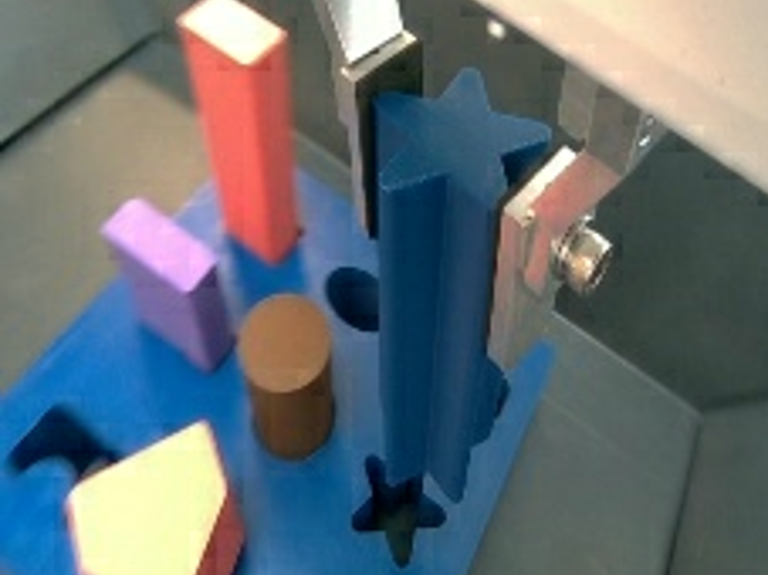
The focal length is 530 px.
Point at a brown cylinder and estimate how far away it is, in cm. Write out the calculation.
Position in the image: (285, 346)
Edge pixels: (250, 379), (331, 375)
Size in pixels = sqrt((331 - 250)^2 + (379 - 375)^2) = 81 px
Physical size ≈ 3.5 cm
Distance from the camera = focal length * physical size / size in pixels = 530 * 3.5 / 81 = 22.9 cm
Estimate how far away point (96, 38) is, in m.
0.432
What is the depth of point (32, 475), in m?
0.246
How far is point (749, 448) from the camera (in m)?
0.322
